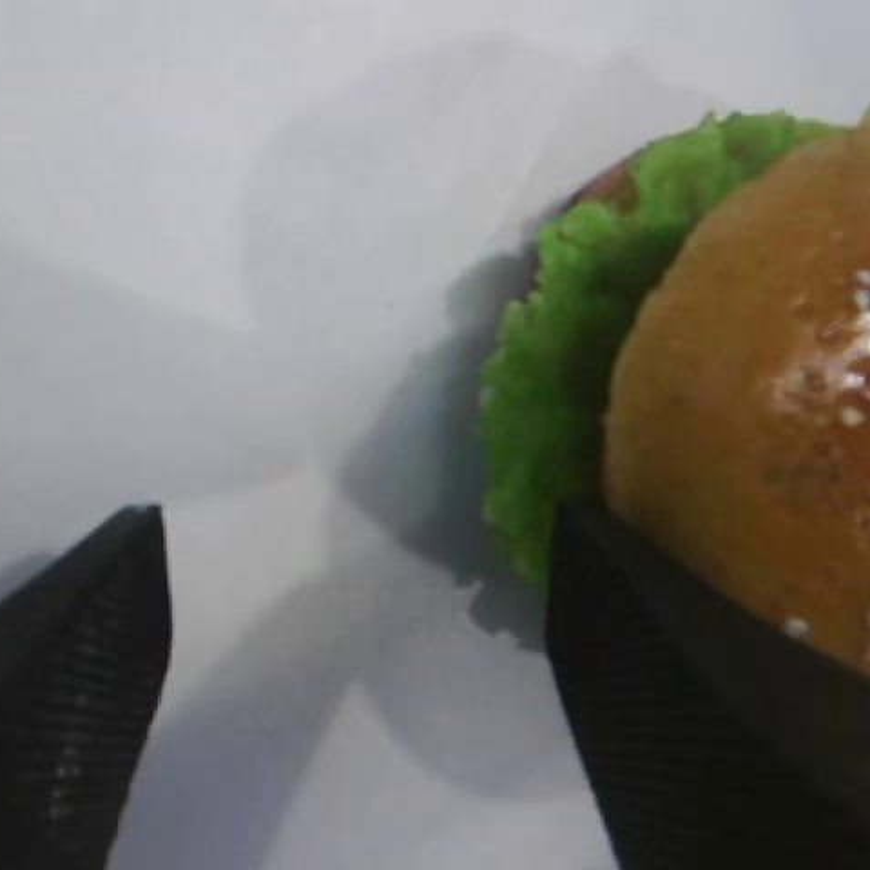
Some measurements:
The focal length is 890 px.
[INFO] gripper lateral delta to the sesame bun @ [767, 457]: Right by 4.7 centimeters.
